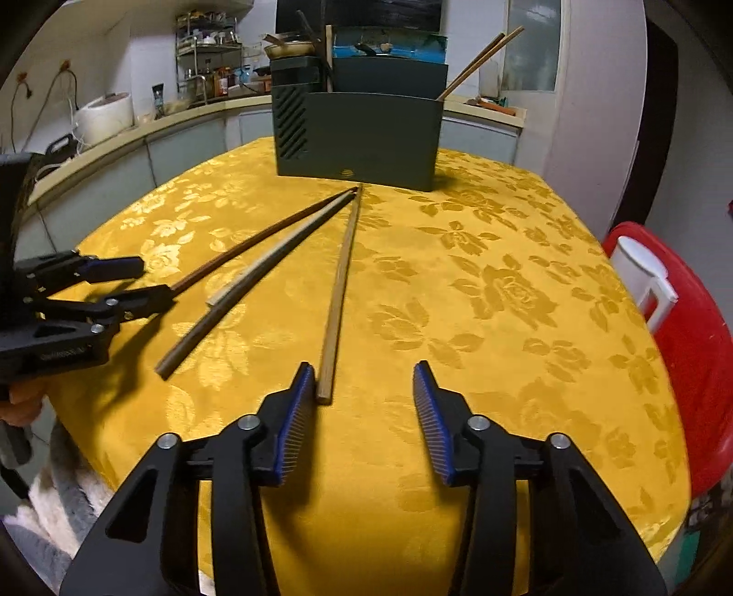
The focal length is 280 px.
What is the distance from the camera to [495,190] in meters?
0.350

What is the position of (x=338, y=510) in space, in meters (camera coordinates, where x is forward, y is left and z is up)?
(0.085, 0.009, -0.079)

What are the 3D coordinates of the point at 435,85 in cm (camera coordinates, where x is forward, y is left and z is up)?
(25.5, -8.6, 25.5)

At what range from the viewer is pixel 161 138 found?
650mm

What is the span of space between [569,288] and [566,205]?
0.882 feet

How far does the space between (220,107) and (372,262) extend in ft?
3.887

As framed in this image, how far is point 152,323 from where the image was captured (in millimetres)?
146

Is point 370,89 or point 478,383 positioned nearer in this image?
point 478,383

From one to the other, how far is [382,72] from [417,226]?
0.210 m

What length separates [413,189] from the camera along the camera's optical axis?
0.317 meters

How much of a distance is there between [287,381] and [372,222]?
0.168 metres

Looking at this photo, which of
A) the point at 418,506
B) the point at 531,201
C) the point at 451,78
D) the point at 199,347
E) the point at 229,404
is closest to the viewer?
the point at 418,506

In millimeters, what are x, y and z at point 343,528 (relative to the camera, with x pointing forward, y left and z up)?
(80, 7, -85)

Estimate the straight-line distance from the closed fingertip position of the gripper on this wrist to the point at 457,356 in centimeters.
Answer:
5.1

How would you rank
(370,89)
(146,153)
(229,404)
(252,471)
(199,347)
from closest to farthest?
(252,471) < (229,404) < (199,347) < (370,89) < (146,153)

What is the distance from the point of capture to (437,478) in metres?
0.096

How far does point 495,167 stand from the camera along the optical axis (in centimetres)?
46.2

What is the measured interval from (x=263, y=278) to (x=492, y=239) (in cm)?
20.1

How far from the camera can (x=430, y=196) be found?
0.302m

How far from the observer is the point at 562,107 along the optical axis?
0.476 meters

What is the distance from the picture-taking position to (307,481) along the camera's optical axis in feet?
0.307

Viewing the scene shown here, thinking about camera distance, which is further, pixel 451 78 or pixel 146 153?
pixel 451 78

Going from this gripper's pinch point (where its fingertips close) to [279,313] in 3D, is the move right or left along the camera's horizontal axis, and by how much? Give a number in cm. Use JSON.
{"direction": "left", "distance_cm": 5.0}

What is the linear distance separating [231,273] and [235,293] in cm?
2.9

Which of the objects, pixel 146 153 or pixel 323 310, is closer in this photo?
pixel 323 310

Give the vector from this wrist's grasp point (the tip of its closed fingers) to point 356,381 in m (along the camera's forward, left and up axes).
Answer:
(0.001, 0.004, -0.002)

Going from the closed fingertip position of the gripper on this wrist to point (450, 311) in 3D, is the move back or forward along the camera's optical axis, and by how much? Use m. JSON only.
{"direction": "forward", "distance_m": 0.038}
